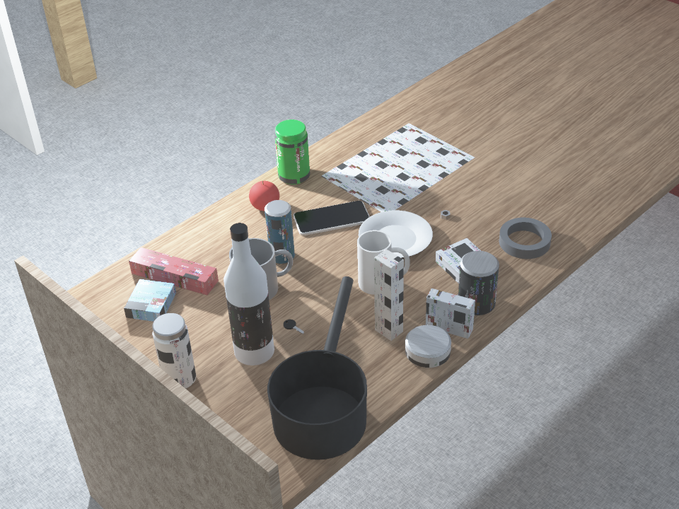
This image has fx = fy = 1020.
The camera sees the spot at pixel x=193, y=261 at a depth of 6.8 ft.
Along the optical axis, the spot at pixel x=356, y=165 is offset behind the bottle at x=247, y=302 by 1.9 ft.
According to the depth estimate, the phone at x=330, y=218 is 7.3 ft from the camera.
